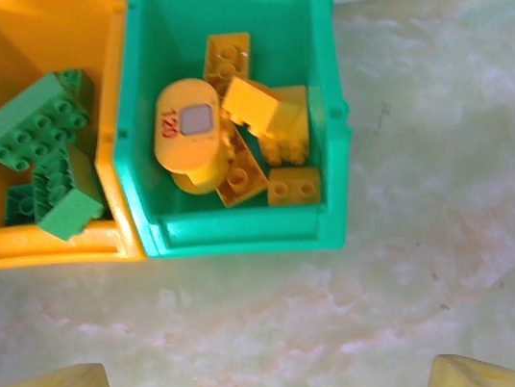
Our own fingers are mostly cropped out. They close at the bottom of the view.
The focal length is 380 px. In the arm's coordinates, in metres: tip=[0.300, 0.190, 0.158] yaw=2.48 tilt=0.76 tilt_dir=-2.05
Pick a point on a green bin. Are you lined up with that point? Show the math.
Green bin: at (239, 231)
Going straight down, the gripper lands at: (308, 362)
Gap right in the picture: about -0.033 m
Gap up in the picture: about 0.075 m
Picture right, in the arm's axes = (cos(yaw), sin(yaw)) = (cos(2.48), sin(2.48)) = (-0.789, 0.614)
Picture up, in the arm's axes = (-sin(yaw), cos(yaw)) = (-0.614, -0.789)
Move = gap right * picture right + gap up * picture up = -0.033 * (-0.789, 0.614) + 0.075 * (-0.614, -0.789) = (-0.020, -0.079) m
Goal = tip + move = (0.300, 0.190) + (-0.020, -0.079) = (0.280, 0.111) m
Length of the move = sqrt((-0.020)^2 + (-0.079)^2) = 0.081 m
Lined up (within 0.02 m)? 0.081 >= 0.02, so no
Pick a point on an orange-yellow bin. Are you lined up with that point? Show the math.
Orange-yellow bin: at (36, 245)
Going straight down, the gripper lands at: (308, 362)
Gap right in the picture: about -0.163 m
Gap up in the picture: about 0.073 m
Picture right, in the arm's axes = (cos(yaw), sin(yaw)) = (cos(2.48), sin(2.48)) = (-0.789, 0.614)
Picture up, in the arm's axes = (-sin(yaw), cos(yaw)) = (-0.614, -0.789)
Move = gap right * picture right + gap up * picture up = -0.163 * (-0.789, 0.614) + 0.073 * (-0.614, -0.789) = (0.084, -0.158) m
Goal = tip + move = (0.300, 0.190) + (0.084, -0.158) = (0.384, 0.032) m
Length of the move = sqrt(0.084^2 + (-0.158)^2) = 0.179 m
Lined up (within 0.02 m)? 0.179 >= 0.02, so no
